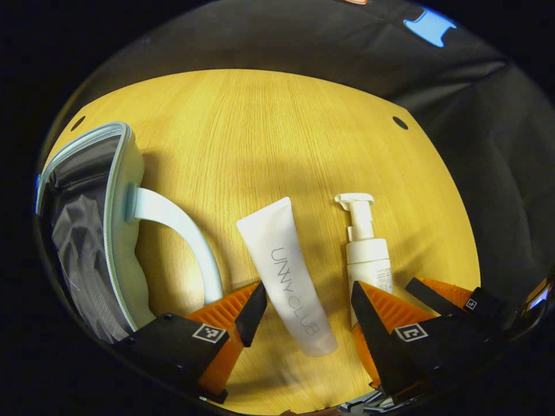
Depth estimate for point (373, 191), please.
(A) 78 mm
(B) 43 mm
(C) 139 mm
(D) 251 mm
D

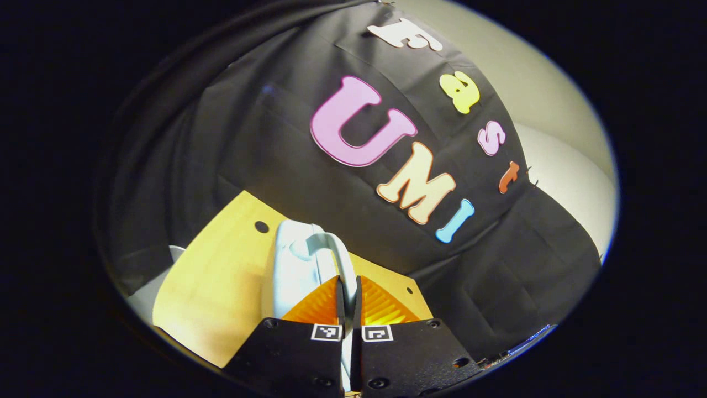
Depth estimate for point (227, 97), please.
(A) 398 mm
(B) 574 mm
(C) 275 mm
A

